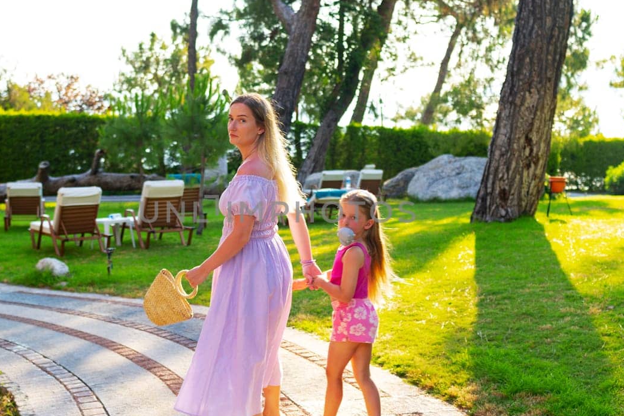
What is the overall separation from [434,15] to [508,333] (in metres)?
21.6

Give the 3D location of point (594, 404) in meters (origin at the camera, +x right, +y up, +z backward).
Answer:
(1.54, -1.08, -4.49)

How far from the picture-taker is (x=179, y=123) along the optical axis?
14.4 metres

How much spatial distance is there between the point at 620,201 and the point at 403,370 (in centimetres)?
1163

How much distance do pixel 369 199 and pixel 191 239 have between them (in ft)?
30.2

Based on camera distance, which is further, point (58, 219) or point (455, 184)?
point (455, 184)

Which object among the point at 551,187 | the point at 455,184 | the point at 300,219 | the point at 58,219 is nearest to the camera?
the point at 300,219

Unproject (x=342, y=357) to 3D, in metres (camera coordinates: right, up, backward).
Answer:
(0.15, -0.73, -3.93)

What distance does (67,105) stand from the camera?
4737cm

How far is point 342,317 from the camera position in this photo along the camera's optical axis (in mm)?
3922

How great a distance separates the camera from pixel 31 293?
889cm

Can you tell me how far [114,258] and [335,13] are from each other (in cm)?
1355

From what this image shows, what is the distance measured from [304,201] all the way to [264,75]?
69.8 feet

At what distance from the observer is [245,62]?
24.8 m

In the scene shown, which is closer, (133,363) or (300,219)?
(300,219)

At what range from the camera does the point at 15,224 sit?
51.7ft

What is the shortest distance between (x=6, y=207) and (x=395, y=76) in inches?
755

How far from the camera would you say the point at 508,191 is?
464 inches

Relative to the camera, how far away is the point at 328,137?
2148 centimetres

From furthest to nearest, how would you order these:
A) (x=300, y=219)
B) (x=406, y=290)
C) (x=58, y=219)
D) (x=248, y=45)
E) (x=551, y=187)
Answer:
(x=248, y=45) > (x=551, y=187) > (x=58, y=219) > (x=406, y=290) > (x=300, y=219)

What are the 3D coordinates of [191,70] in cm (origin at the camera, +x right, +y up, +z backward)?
(-318, 365, -2121)

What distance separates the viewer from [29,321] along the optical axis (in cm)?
716

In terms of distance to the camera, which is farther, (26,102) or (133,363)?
(26,102)
